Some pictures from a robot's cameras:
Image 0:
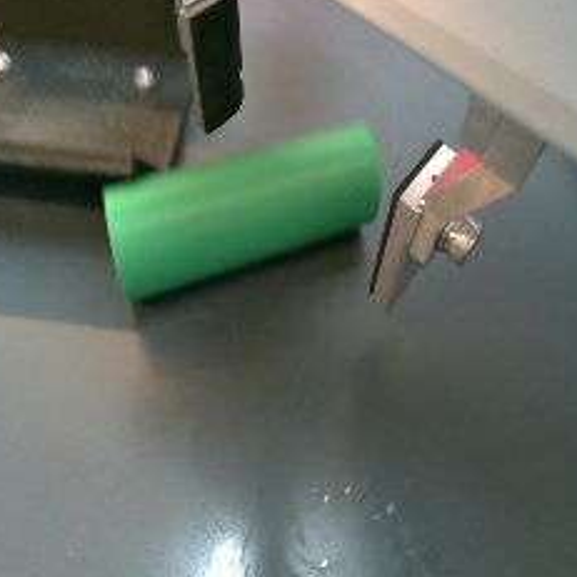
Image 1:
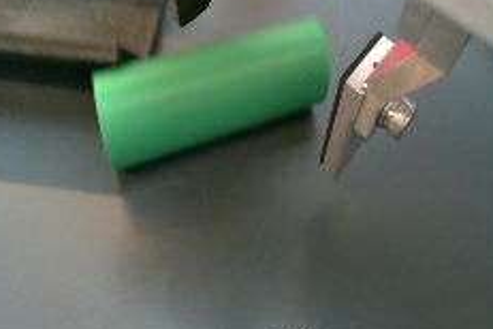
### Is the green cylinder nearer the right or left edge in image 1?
left

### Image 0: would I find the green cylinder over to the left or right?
left

